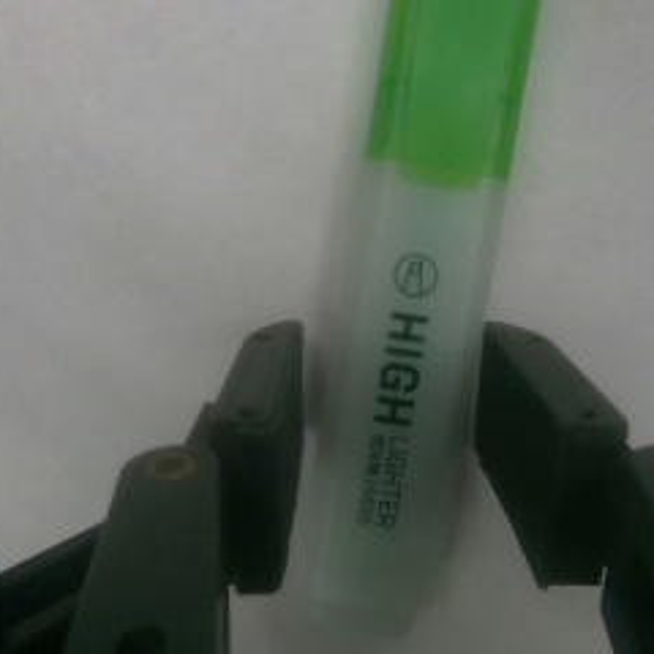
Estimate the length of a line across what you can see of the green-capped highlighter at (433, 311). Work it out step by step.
Actual span ≈ 2.0 cm
Edges: (353, 298), (480, 319)
Span in the image = √((480 − 353)² + (319 − 298)²) = 129 px
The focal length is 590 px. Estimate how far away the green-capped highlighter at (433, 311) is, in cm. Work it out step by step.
Depth = focal length × actual span / span in the image = 590 × 2.0 / 129 = 9.1 cm
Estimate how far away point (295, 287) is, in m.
0.119
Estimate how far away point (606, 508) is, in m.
0.072
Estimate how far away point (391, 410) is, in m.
0.091
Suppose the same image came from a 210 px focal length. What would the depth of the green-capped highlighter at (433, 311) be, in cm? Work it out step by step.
Depth = focal length × actual span / span in the image = 210 × 2.0 / 129 = 3.3 cm
